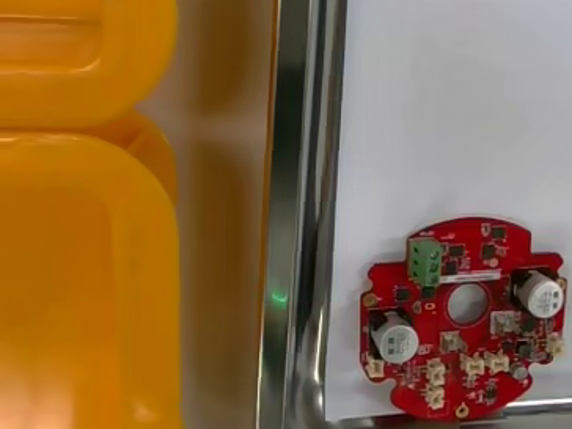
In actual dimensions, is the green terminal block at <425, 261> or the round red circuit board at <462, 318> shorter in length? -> green terminal block
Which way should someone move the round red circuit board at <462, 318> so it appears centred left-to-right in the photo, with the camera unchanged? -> left
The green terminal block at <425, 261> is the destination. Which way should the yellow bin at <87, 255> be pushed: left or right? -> right
